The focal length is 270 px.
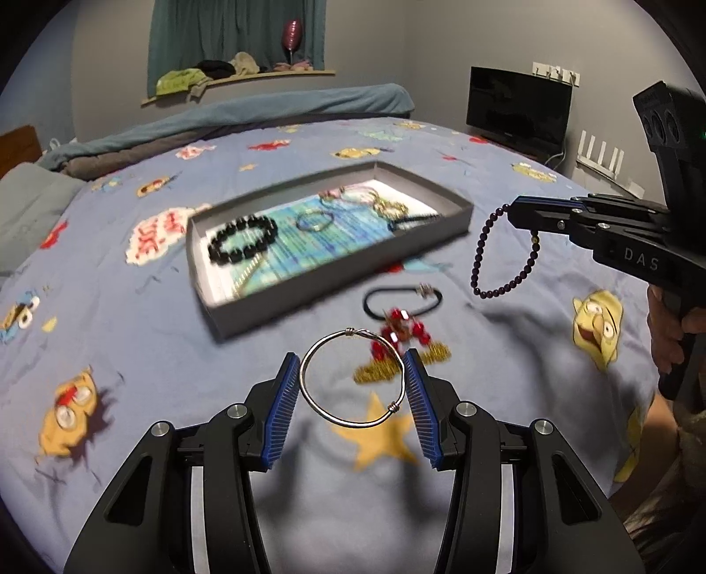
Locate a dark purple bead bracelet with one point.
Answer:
(503, 289)

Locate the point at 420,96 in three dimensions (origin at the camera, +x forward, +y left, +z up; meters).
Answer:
(1.846, -0.580, 1.677)

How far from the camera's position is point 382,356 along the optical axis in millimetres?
175

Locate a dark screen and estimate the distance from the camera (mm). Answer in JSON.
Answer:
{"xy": [519, 108], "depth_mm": 1074}

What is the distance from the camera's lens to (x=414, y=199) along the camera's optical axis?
1.174 feet

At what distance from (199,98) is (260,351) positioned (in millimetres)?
2270

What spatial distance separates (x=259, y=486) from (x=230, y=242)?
259mm

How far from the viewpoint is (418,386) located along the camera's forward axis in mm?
94

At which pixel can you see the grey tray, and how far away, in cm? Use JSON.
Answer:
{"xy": [335, 274], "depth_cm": 21.6}

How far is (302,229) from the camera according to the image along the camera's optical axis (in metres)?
0.304

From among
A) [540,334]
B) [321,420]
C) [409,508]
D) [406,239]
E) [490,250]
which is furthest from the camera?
[490,250]

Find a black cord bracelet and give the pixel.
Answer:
(401,300)

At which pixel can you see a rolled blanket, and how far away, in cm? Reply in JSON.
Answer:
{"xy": [247, 118], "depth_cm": 89.3}

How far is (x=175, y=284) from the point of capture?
0.234 metres

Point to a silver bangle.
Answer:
(351, 422)

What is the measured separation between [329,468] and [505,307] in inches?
7.19

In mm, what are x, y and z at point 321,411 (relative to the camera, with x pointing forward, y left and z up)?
(118, 15, -56)

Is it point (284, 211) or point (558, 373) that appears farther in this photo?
point (284, 211)

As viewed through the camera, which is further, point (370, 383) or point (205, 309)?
point (205, 309)

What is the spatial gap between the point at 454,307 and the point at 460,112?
6.530 ft

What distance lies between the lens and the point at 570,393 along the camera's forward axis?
0.465 feet

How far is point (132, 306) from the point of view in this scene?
207 millimetres

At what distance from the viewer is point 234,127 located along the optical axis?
0.888 metres
